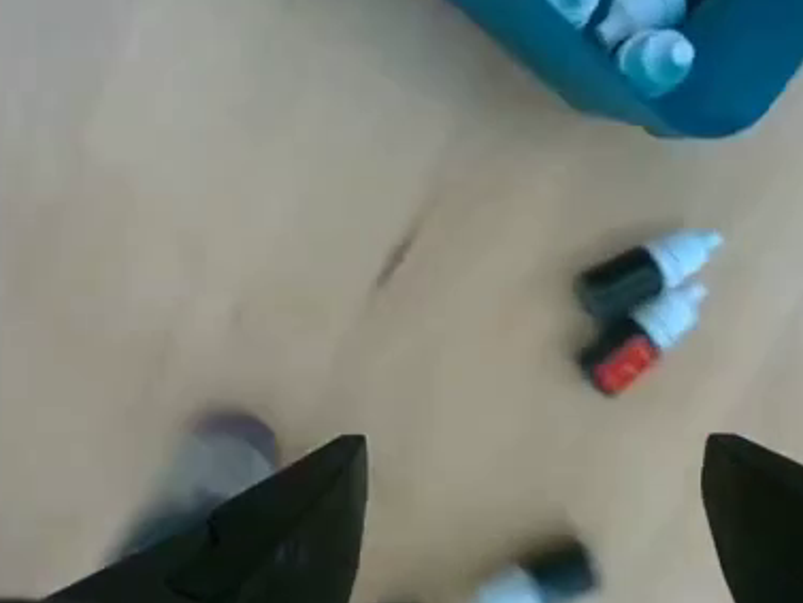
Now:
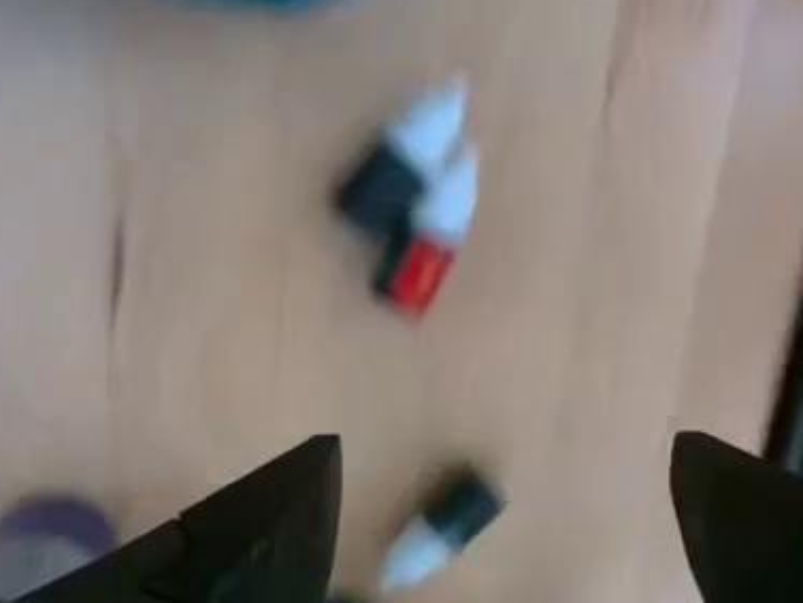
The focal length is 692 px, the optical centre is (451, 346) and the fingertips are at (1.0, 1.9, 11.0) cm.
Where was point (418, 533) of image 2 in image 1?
[517, 580]
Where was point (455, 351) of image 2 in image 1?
[621, 437]
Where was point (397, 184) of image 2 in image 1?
[644, 281]
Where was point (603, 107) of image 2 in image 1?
out of view
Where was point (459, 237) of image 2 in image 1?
[669, 344]
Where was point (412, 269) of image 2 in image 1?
[620, 359]
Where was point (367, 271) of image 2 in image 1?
[578, 349]
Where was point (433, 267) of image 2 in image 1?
[637, 363]
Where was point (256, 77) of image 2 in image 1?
[556, 177]
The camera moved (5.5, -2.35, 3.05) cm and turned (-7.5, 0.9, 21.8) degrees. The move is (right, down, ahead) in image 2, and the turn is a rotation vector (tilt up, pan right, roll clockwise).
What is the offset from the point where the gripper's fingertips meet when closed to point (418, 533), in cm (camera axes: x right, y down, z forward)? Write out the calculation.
In image 1: (517, 580)
Lens distortion: small
Without the rotation = (517, 580) rotated by (7.5, -0.9, -21.8) degrees = (567, 447)
Shift in x = 567 − 418 = 149 px
Pixels from centre = 567 − 451 = 116 px
Depth = (focal length × move right − pixels from centre × move ahead) ÷ shift = (692 × 5.5 − 116 × 3.05) ÷ 149 = (3806 − 353.8) ÷ 149 = 3452.2 ÷ 149 = 23.2 cm
Right of the camera = (x − centre x) × depth ÷ focal length = (418 − 451) × 23.2 ÷ 692 = -1.1 cm
Down from the camera = (y − centre y) × depth ÷ focal length = (533 − 346) × 23.2 ÷ 692 = 6.3 cm
From the fingertips = (right, down, depth) − fingertips = (-1.1, 6.3, 23.2) − (1.0, 1.9, 11.0) = (-2.1, 4.4, 12.2) cm
Is that point where the fingertips would close? no
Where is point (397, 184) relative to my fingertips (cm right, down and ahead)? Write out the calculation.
In image 1: (644, 281)
Lens distortion: small
Without the rotation = (644, 281) rotated by (7.5, -0.9, -21.8) degrees = (582, 123)
Shift in x = 582 − 397 = 185 px
Pixels from centre = 582 − 451 = 131 px
Depth = (focal length × move right − pixels from centre × move ahead) ÷ shift = (692 × 5.5 − 131 × 3.05) ÷ 185 = (3806 − 399.55) ÷ 185 = 3406.45 ÷ 185 = 18.4 cm
Right of the camera = (x − centre x) × depth ÷ focal length = (397 − 451) × 18.4 ÷ 692 = -1.4 cm
Down from the camera = (y − centre y) × depth ÷ focal length = (184 − 346) × 18.4 ÷ 692 = -4.3 cm
From the fingertips = (right, down, depth) − fingertips = (-1.4, -4.3, 18.4) − (1.0, 1.9, 11.0) = (-2.4, -6.2, 7.4) cm
Is that point where the fingertips would close? no
